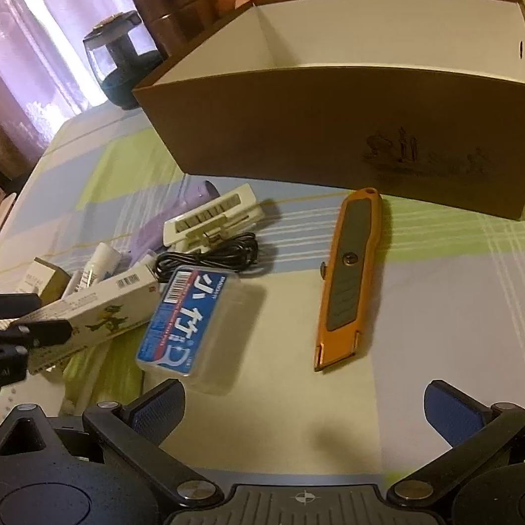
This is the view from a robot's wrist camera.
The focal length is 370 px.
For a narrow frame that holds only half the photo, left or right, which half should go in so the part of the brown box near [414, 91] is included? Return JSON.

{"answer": "right"}

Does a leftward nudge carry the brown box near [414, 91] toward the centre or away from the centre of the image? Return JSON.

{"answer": "toward the centre"}

